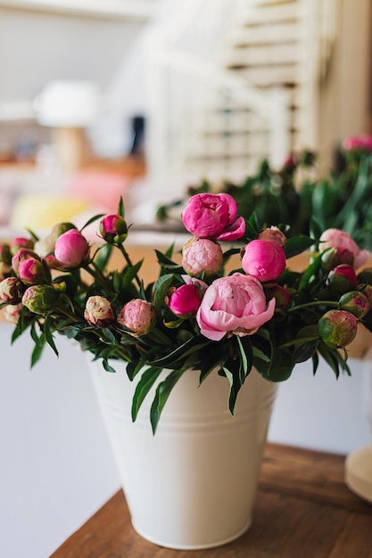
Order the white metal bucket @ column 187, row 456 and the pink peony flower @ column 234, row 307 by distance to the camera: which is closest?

Looks like the pink peony flower.

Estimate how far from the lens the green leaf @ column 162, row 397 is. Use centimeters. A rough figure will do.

Somewhere near 123 cm.

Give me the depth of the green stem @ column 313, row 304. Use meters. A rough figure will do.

Somewhere near 1.21 m.

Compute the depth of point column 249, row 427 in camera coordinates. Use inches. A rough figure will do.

51 in from the camera.

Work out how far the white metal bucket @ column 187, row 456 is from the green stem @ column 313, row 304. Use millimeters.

My estimate is 230 mm.

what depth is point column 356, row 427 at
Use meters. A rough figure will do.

Close to 1.68 m.

